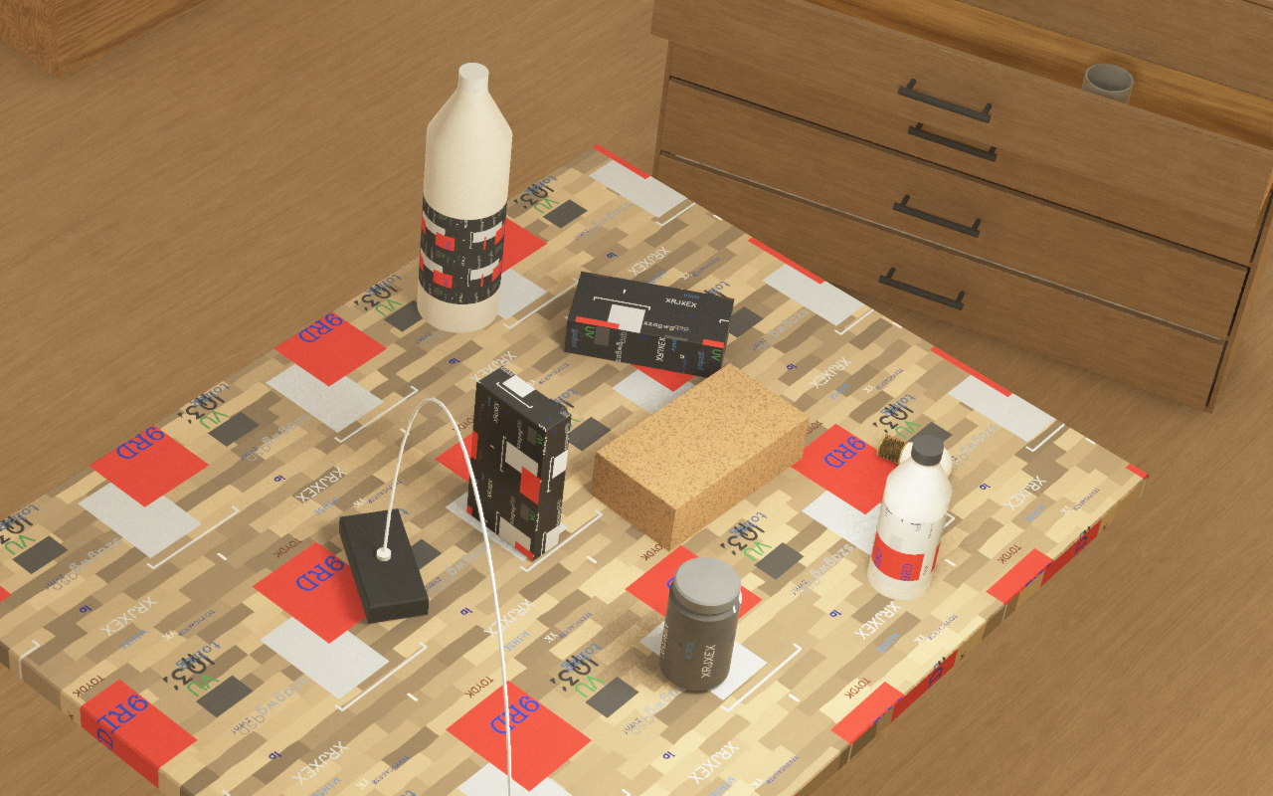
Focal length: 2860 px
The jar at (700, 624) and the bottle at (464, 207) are 1.8 feet apart.
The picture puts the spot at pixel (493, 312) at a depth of 10.1 feet.
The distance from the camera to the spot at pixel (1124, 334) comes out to 13.5 feet.
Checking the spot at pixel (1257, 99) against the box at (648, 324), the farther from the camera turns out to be the spot at pixel (1257, 99).
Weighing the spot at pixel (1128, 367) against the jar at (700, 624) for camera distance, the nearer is the jar at (700, 624).
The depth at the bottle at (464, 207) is 9.6 feet.
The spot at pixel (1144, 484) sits 9.8 feet from the camera.
